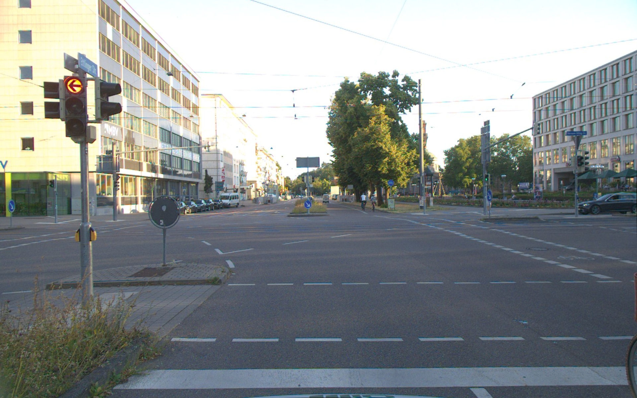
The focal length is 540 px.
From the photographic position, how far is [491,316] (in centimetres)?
708

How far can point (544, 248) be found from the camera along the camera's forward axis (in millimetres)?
15381

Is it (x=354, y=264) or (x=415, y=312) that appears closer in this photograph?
(x=415, y=312)

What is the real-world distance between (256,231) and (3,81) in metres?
41.7

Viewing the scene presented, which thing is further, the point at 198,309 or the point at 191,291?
the point at 191,291

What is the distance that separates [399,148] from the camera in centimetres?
5962

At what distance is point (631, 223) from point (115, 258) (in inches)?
827

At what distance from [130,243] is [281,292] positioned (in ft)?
37.6

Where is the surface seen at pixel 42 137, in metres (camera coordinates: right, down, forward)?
(-27.38, -5.37, 52.20)

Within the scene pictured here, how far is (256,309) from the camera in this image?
774cm

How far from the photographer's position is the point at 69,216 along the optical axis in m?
49.2

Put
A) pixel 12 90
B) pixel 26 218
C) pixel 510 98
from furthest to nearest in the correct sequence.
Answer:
pixel 12 90, pixel 26 218, pixel 510 98

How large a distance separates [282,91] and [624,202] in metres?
29.8

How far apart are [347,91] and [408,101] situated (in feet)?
25.9

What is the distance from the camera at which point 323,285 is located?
9618 millimetres

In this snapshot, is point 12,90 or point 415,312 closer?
point 415,312

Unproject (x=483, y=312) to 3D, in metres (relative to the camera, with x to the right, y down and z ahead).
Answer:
(2.19, 1.52, 7.35)

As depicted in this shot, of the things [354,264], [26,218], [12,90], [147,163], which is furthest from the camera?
[147,163]

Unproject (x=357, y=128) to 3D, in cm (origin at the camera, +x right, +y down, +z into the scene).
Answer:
(391, -738, 6128)

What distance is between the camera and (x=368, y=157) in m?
60.6

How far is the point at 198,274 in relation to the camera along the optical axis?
1031 cm

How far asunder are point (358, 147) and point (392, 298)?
52.1 metres

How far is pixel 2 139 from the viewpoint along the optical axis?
171 feet
